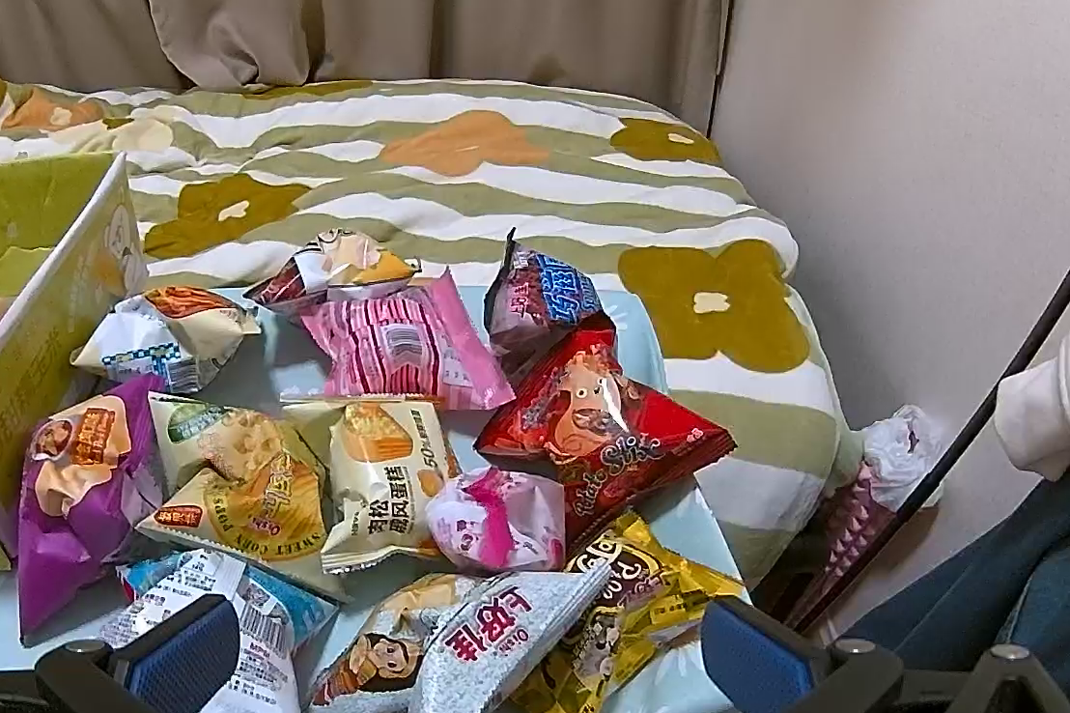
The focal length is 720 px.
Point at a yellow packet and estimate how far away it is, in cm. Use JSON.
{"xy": [657, 594], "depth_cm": 31.1}
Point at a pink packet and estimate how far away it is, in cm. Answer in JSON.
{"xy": [495, 520], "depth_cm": 33.2}
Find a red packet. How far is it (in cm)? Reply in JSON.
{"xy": [613, 437], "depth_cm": 36.5}
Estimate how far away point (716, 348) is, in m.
0.805
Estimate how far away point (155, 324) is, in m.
0.432
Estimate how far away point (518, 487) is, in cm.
35.5
